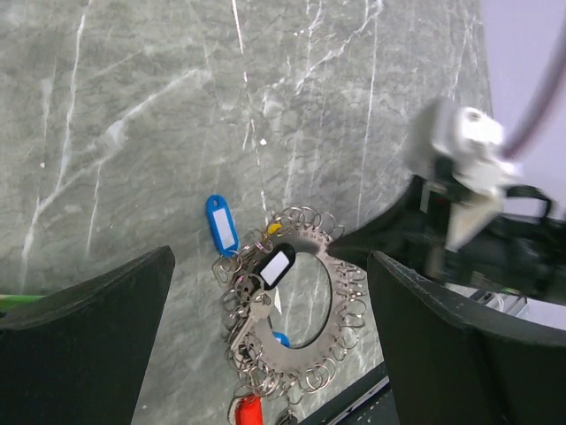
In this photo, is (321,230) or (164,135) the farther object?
(321,230)

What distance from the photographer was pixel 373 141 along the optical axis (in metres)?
0.41

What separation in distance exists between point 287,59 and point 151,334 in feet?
0.93

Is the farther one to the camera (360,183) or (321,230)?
(360,183)

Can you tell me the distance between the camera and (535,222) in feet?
0.74

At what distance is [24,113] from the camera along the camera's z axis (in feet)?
0.64

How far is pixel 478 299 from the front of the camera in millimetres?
584

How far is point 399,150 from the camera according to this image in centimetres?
44.4

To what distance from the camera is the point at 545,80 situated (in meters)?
0.65

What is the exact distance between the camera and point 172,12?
254 millimetres

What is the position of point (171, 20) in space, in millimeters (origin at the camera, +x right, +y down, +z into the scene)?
(-82, -143, 254)

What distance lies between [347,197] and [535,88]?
0.56 meters

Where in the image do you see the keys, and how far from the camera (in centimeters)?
(252, 312), 28.5 centimeters

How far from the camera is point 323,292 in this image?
34.1 centimetres

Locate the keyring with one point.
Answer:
[334,270]

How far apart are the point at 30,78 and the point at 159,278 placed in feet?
0.51

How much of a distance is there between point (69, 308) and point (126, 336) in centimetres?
2.9

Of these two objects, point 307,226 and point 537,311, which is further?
point 537,311

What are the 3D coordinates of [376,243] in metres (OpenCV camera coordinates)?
(0.073, 0.023, 0.269)
